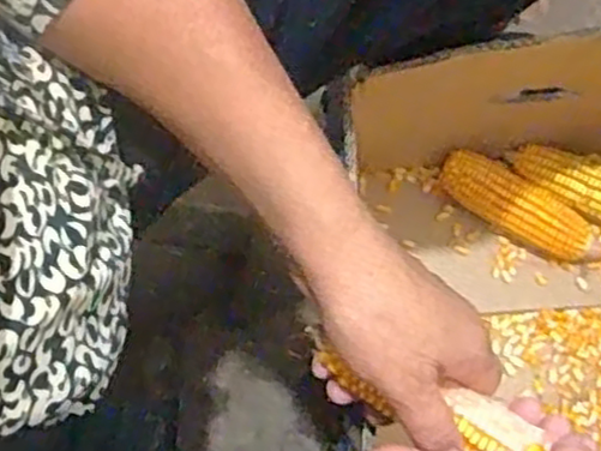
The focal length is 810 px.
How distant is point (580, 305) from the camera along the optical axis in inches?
27.26

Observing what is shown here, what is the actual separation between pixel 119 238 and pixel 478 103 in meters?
0.50

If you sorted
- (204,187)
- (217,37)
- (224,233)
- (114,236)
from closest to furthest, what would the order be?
(217,37), (114,236), (204,187), (224,233)

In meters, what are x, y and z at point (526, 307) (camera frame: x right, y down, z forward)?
(0.194, 0.071, 0.701)

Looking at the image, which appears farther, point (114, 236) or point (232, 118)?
point (114, 236)

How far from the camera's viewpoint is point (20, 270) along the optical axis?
30.1 centimetres

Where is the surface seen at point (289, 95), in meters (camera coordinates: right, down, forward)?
(-0.004, -0.053, 0.331)

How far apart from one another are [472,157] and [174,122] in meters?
0.42

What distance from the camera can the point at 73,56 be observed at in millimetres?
326

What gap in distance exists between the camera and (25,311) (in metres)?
0.30

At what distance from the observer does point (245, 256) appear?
0.72 metres

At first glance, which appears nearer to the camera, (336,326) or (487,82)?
(336,326)

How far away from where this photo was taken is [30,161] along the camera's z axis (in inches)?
12.22

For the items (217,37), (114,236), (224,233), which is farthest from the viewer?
(224,233)

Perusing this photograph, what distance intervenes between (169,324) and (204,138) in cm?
42.5

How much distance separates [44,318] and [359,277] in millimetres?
125

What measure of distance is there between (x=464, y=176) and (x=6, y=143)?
18.29 inches

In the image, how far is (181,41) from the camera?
1.028 ft

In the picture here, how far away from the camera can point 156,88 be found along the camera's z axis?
1.064ft

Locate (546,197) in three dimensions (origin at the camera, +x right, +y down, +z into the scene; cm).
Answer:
(20.9, -2.4, 69.4)

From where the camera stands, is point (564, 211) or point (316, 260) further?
point (564, 211)

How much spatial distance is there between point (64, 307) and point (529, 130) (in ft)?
1.84

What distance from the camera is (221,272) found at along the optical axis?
2.384 ft
